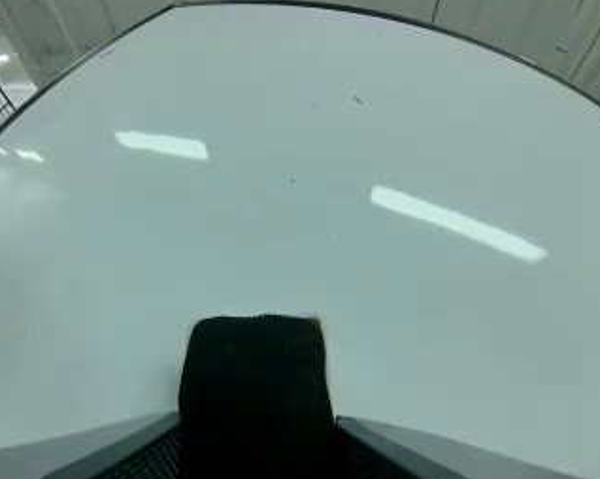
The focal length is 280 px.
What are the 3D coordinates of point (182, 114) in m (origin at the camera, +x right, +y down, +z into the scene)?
(-0.091, -0.103, 0.212)

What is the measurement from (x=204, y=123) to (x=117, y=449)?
210 mm

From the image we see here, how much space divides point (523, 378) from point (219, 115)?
25.2 centimetres

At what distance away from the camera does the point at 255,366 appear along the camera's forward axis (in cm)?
9.2

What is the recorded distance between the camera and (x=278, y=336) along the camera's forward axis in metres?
0.098

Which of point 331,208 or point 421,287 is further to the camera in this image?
point 331,208

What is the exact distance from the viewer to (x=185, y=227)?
15.5 cm

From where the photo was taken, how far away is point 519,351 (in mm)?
120

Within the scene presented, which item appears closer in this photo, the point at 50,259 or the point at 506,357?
the point at 506,357

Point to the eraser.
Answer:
[257, 470]

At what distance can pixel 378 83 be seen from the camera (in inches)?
9.13

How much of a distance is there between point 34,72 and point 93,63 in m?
3.123

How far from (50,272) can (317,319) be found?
0.165m

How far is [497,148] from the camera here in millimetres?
195

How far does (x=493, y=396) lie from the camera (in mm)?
109

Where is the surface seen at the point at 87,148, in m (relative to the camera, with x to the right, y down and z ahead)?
(-0.170, -0.082, 0.196)

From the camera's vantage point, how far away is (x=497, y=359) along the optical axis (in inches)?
4.67

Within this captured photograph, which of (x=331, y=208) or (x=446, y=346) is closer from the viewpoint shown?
(x=446, y=346)
